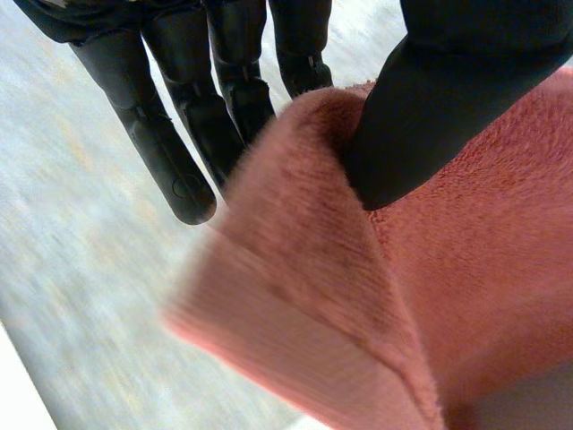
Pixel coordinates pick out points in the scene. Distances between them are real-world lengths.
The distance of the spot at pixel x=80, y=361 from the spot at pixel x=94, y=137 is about 372 mm.
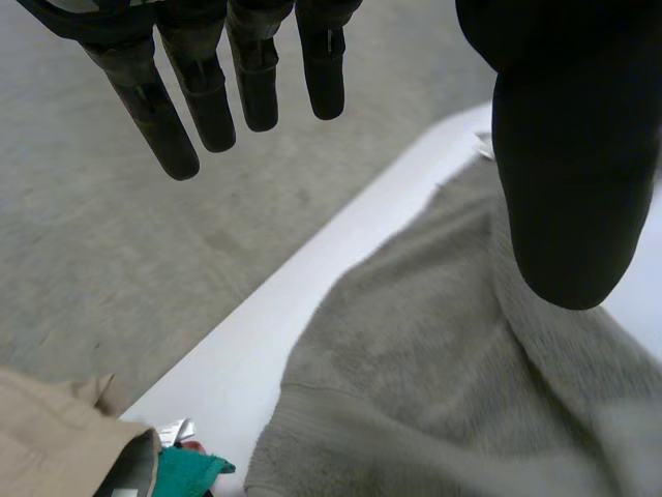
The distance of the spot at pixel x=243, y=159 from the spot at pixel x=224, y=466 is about 539 mm.
